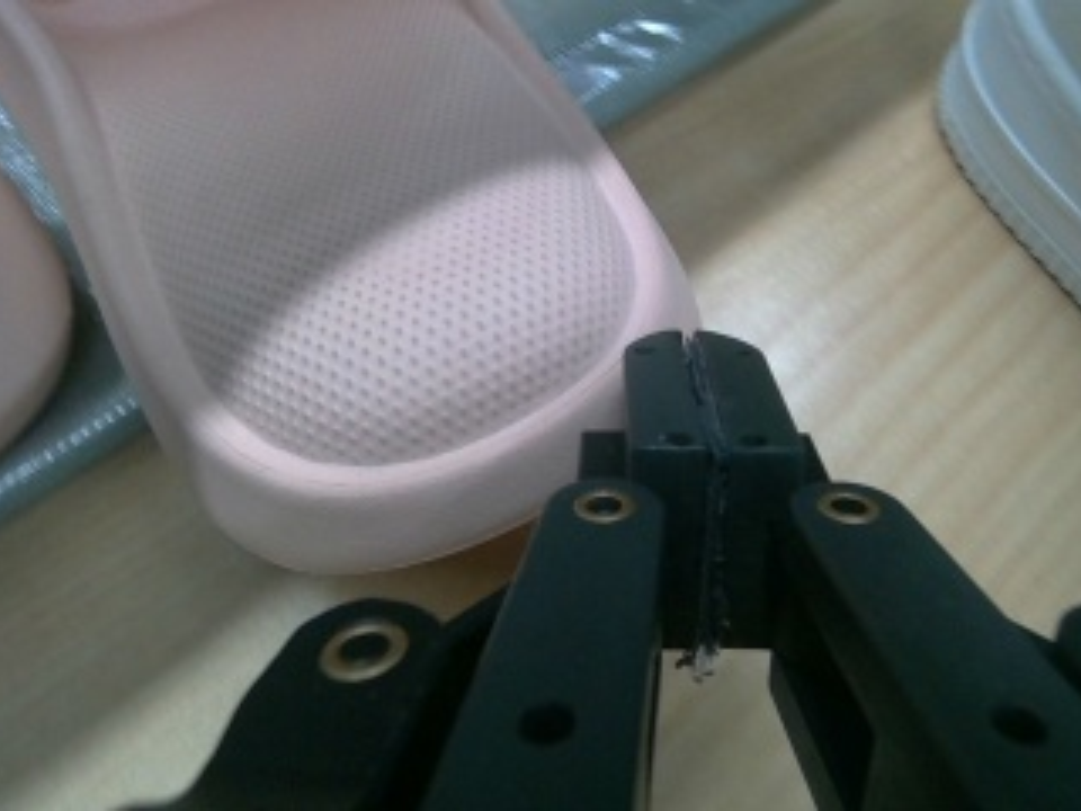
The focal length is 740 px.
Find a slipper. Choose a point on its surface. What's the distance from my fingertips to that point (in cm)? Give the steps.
Where the fingertips would meet: at (670, 373), depth ≈ 10.8 cm
Slipper: at (383, 265), depth ≈ 11.1 cm
Ahead = object depth − fingertip depth = 11.1 − 10.8 = 0.3 cm
Right of the fingertips ≈ -4.4 cm
Down from the fingertips ≈ -1.7 cm
Total distance = √(ahead² + right² + down²) = √(0.3² + (-4.4)² + (-1.7)²) = 4.7 cm
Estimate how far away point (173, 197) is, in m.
0.12
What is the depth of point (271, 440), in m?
0.10
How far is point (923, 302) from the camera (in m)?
0.17
